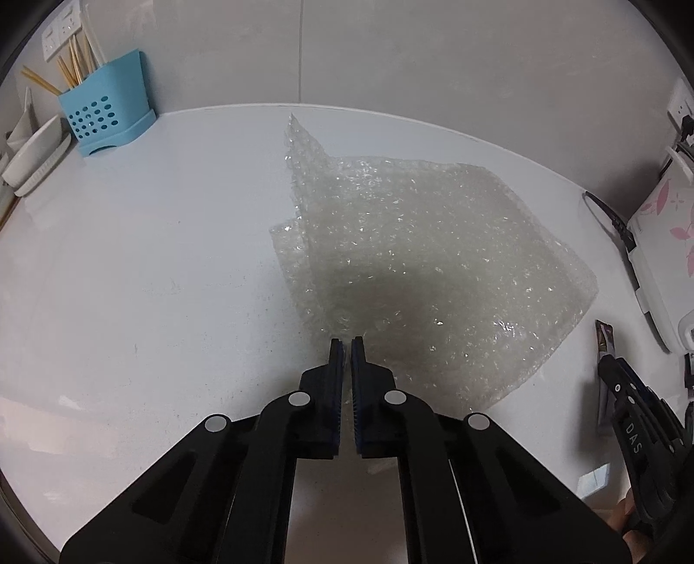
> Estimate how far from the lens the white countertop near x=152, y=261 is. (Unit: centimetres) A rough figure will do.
15 cm
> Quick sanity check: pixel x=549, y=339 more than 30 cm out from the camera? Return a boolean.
false
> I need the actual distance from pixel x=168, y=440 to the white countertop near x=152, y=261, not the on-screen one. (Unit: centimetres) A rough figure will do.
12 cm
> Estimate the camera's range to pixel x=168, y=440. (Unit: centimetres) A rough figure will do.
10 cm
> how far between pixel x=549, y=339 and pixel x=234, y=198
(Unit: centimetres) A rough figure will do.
25 cm
